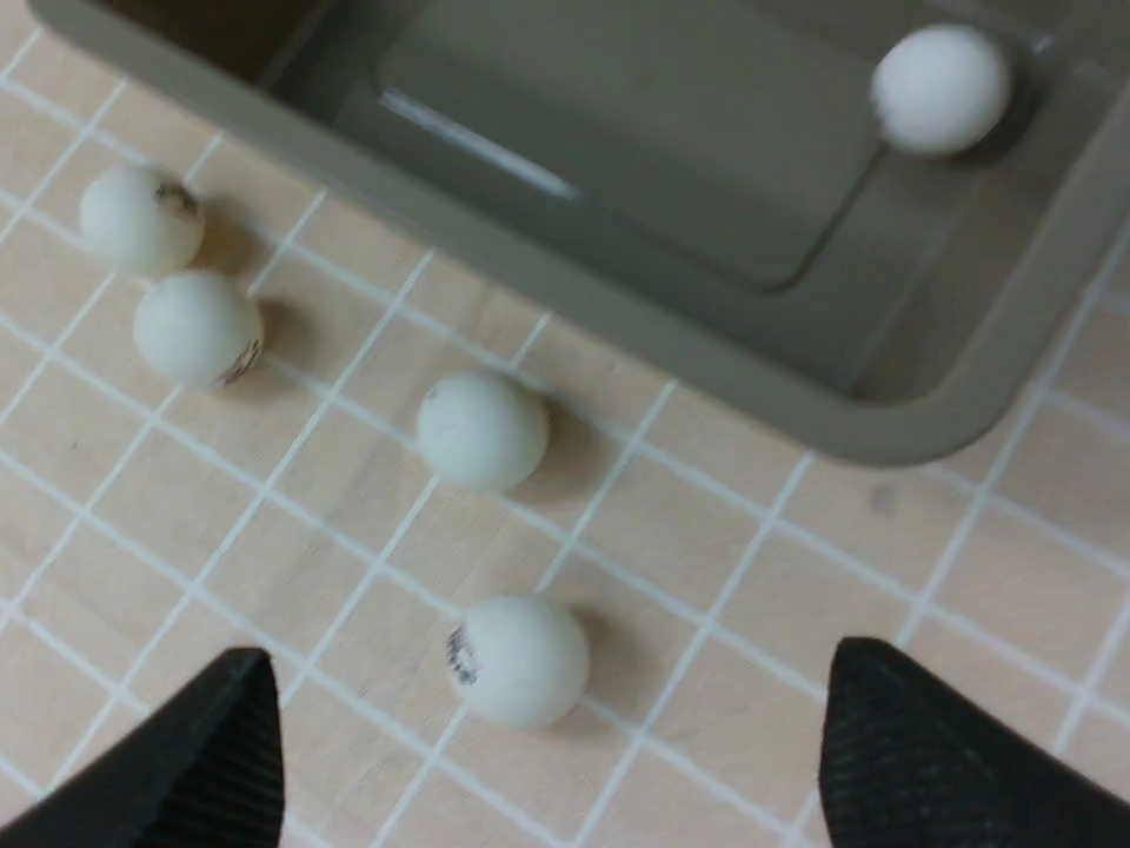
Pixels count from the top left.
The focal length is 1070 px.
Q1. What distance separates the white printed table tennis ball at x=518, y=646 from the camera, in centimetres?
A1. about 28.7 cm

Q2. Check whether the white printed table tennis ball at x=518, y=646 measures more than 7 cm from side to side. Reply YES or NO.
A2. NO

